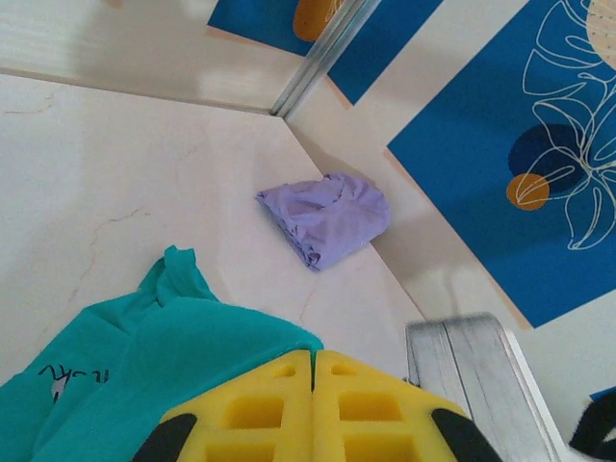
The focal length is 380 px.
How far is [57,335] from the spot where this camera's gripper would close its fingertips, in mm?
310

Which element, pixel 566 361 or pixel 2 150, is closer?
pixel 2 150

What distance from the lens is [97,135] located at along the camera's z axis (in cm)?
48.0

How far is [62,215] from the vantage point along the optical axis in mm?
385

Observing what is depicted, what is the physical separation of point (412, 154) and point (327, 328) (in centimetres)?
37.8

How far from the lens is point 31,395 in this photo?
272 millimetres

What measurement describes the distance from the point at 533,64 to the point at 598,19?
0.086 m

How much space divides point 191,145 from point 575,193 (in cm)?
59.0

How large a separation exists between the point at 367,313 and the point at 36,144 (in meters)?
0.486

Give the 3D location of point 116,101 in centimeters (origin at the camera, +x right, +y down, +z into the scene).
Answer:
(-27.5, -18.5, 54.0)

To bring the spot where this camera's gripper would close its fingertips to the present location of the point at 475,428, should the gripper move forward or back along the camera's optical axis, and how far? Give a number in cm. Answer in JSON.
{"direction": "back", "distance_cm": 3.5}

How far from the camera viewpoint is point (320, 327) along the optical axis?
0.510 metres

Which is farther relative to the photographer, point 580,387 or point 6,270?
point 580,387

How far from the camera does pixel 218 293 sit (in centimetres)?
44.4

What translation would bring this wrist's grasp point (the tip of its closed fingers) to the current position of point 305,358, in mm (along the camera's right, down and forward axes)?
(-2, -6, -8)

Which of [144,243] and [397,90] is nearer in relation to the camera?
[144,243]

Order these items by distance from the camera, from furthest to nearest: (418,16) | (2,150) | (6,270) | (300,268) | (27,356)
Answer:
1. (418,16)
2. (300,268)
3. (2,150)
4. (6,270)
5. (27,356)

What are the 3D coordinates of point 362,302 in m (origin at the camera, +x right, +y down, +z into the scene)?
(0.085, 0.114, 0.600)

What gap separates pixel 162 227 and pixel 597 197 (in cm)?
61.2

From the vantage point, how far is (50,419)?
26.3 centimetres

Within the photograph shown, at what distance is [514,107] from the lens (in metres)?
0.601

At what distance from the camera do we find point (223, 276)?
464 millimetres

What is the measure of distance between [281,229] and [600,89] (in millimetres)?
502

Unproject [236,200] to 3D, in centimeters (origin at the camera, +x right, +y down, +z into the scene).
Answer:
(-10.8, -4.4, 56.7)

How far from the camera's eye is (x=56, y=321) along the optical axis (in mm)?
323

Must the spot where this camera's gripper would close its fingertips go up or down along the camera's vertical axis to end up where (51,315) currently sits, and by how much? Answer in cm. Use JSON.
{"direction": "down", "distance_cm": 3.8}

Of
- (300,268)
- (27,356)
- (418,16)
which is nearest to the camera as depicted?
(27,356)
